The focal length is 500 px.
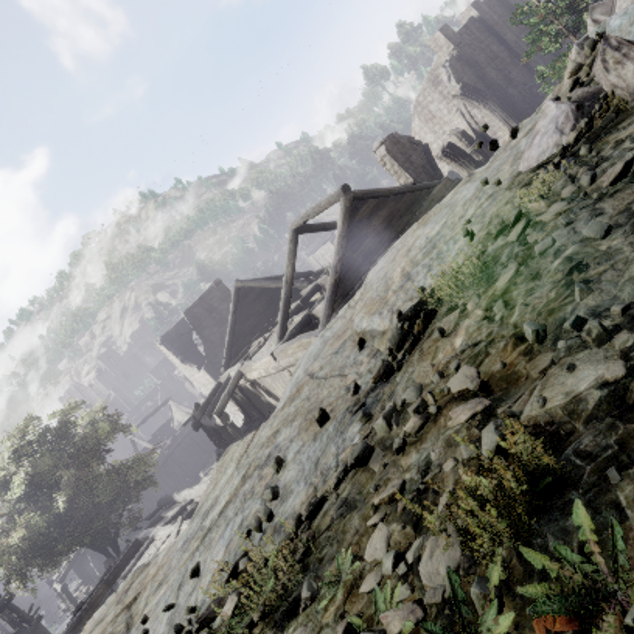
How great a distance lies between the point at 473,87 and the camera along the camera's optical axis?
1201 inches

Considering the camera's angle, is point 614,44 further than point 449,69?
No

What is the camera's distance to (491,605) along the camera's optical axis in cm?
125

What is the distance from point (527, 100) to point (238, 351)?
25944 mm

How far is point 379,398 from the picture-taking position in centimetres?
337

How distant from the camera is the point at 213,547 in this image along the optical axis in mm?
3466

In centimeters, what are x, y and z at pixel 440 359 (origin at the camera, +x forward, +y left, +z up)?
(258, -60, -19)

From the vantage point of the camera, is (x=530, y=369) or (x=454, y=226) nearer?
(x=530, y=369)

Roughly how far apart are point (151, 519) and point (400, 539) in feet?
81.1

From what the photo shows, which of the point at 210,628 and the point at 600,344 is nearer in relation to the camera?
the point at 600,344

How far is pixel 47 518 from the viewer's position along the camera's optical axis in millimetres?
23763

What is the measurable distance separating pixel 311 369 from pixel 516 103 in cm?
3359

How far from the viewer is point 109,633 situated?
12.6ft

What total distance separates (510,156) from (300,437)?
3.15 m

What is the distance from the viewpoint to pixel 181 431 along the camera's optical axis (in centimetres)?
4563

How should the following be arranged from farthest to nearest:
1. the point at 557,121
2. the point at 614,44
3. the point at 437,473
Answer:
the point at 557,121 → the point at 614,44 → the point at 437,473

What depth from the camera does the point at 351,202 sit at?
17.4 meters

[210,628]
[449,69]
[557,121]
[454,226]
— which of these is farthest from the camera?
[449,69]

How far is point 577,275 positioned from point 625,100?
1838 mm

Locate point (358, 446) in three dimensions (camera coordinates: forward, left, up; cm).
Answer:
(243, -18, -58)

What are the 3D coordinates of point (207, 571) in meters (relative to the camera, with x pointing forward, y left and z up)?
(3.28, 0.69, -1.54)

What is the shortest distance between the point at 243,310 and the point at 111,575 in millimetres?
14489

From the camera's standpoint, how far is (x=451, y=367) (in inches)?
88.8
